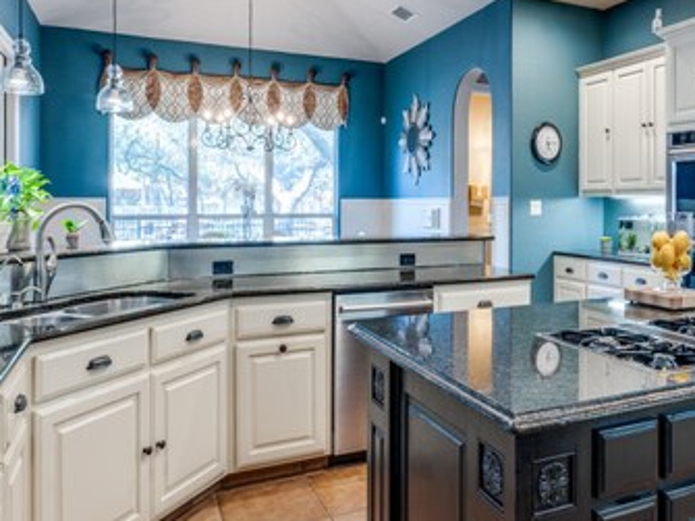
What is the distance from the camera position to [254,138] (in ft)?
23.8

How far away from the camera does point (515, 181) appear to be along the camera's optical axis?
4.71 meters

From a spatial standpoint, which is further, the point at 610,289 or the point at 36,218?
the point at 610,289

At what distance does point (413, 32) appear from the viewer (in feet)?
20.3

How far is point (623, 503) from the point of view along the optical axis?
128 centimetres

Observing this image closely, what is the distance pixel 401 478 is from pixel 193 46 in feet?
20.1

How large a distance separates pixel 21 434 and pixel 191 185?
5447 millimetres

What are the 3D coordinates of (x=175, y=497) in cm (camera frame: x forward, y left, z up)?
(272, 68, -95)

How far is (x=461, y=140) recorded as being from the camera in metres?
5.86

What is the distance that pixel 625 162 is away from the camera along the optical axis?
444cm

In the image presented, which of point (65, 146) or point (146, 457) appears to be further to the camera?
point (65, 146)

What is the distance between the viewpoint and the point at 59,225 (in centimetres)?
599

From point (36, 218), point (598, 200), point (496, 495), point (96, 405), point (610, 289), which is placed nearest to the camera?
point (496, 495)

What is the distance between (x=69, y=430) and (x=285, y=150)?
18.2 feet

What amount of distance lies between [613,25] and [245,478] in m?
4.37

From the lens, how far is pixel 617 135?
14.7 ft

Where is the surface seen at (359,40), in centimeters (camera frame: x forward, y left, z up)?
(693, -16, 248)

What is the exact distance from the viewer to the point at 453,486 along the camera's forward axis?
59.0 inches

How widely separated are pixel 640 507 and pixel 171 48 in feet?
21.9

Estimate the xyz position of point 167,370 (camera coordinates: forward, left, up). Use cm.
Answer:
(262, 70, -43)

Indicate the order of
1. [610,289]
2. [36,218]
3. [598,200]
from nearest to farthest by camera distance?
[36,218] → [610,289] → [598,200]

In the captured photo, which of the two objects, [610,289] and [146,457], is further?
[610,289]

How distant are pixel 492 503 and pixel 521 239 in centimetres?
367
